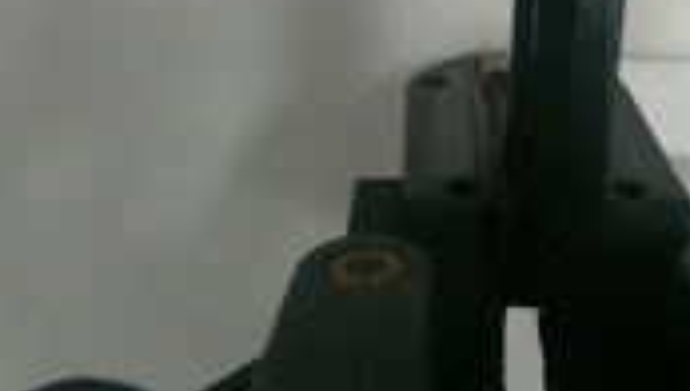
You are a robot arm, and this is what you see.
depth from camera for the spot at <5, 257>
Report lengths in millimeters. 186mm
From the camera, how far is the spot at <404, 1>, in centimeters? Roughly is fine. 16cm
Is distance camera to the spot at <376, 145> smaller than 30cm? yes
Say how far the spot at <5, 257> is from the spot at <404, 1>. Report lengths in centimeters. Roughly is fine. 10cm
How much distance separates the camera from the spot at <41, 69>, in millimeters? 170mm
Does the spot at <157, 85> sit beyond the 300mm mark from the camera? no
